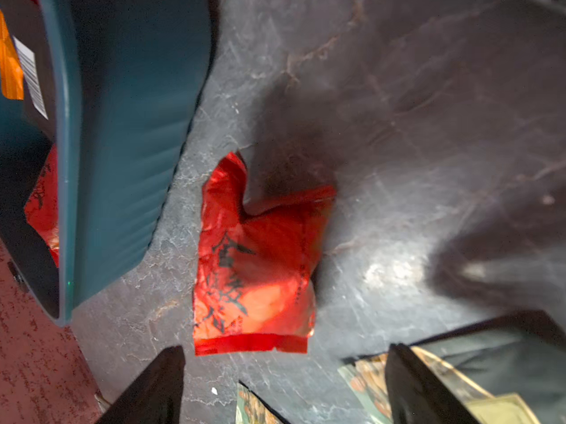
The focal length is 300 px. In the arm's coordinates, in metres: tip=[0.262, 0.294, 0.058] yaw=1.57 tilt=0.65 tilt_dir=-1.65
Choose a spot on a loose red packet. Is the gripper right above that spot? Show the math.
Loose red packet: at (256, 265)
Spot straight below the gripper: (349, 284)
Offset right in the image: about -0.018 m
Offset up in the image: about 0.023 m
Image right, in the arm's axes = (cos(yaw), sin(yaw)) = (cos(1.57), sin(1.57)) = (0.001, 1.000)
Image up, in the arm's axes = (-sin(yaw), cos(yaw)) = (-1.000, 0.001)
Move = offset right * image right + offset up * image up = -0.018 * (0.001, 1.000) + 0.023 * (-1.000, 0.001) = (-0.023, -0.018) m
Target = tip + move = (0.262, 0.294) + (-0.023, -0.018) = (0.239, 0.276) m
Length of the move = sqrt((-0.023)^2 + (-0.018)^2) = 0.029 m
Lined up (within 0.02 m)? 0.029 >= 0.02, so no
